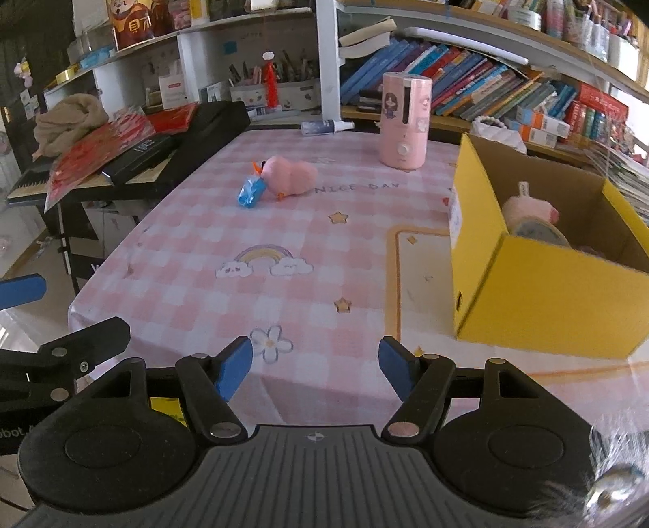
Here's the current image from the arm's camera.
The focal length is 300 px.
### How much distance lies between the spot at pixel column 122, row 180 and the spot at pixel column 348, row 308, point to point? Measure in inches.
19.7

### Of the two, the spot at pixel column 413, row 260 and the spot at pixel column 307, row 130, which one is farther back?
spot at pixel column 307, row 130

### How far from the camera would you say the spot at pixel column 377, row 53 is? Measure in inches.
22.5

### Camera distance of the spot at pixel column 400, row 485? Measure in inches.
1.6

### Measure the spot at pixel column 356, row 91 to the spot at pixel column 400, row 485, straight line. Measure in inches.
30.2

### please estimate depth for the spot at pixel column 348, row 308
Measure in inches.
10.9

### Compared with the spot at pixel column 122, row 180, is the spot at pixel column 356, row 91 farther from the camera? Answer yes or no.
Yes

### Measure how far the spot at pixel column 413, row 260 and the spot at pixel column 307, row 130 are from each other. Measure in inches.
16.8

